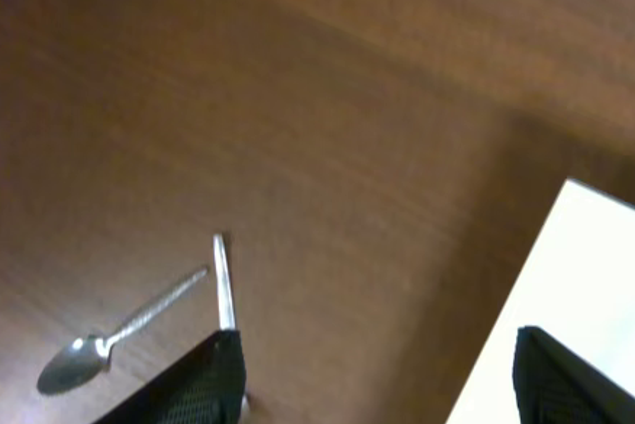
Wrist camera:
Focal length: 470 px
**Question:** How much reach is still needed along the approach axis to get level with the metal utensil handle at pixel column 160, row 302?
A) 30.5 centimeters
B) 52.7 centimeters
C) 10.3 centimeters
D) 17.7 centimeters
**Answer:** D

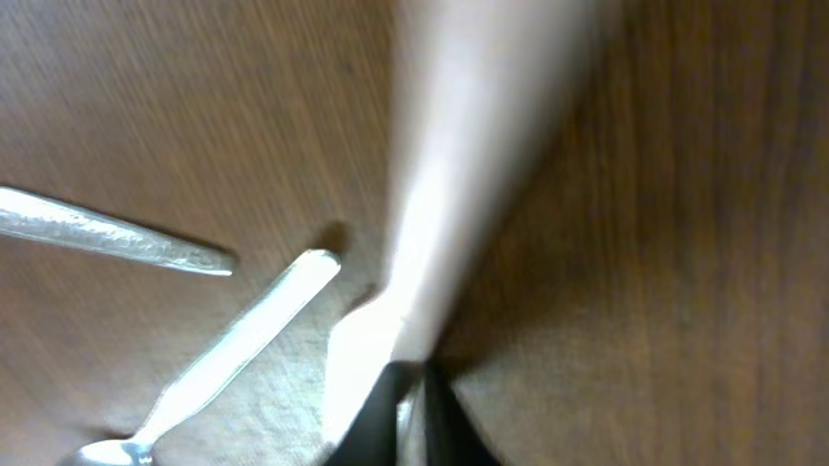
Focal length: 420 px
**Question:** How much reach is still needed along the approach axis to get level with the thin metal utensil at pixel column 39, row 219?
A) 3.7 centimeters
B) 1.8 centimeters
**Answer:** B

